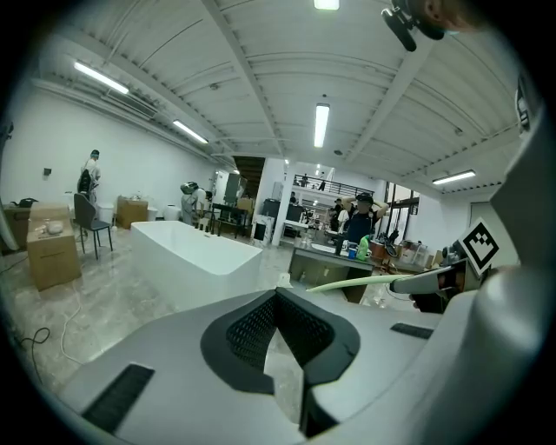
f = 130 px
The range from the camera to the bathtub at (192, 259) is 0.8 m.
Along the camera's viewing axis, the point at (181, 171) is 3.7 m out.
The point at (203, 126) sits 2.5 m from the camera.
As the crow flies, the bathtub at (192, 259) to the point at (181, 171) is 4.5 m.
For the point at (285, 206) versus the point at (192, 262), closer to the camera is the point at (192, 262).
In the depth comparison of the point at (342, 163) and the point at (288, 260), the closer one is the point at (288, 260).
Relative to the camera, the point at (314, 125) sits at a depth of 2.3 m.
